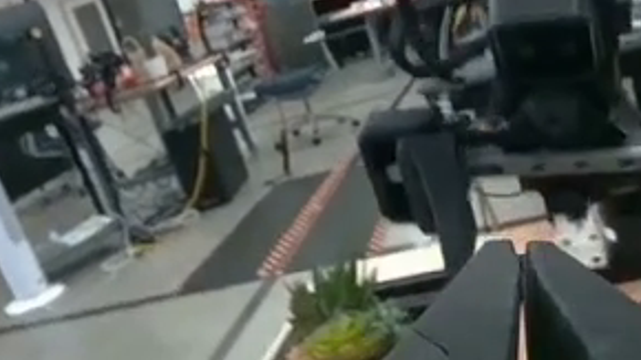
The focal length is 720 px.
> The spot at pixel (301,85) vs the spot at pixel (7,319): is the first one farther from the camera? Return a boolean.
true
> Straight-line distance, the spot at pixel (173,272) to the spot at pixel (348,202)? Tell me briefly.
Approximately 3.0 ft.
> Depth of the spot at pixel (173,272) from the viewer? Answer in a sentence.
It's 12.0 ft away.
> What distance is the spot at pixel (348,202) from the camera at? Tell me briefly.
Depth: 12.3 ft.
